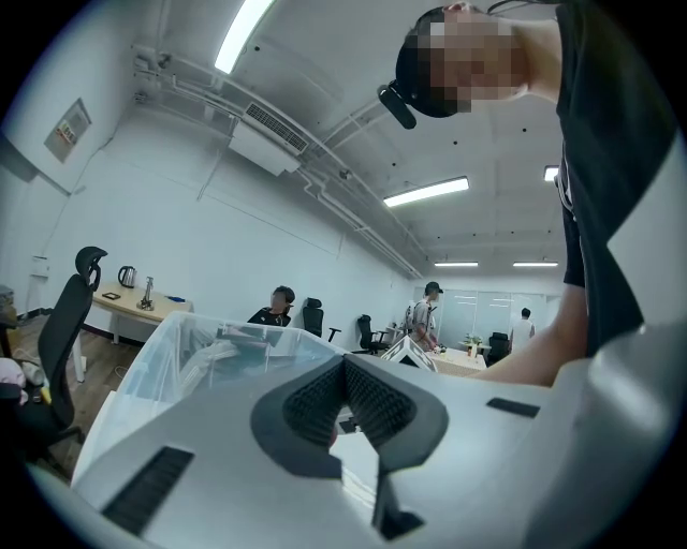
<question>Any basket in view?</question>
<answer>Yes</answer>
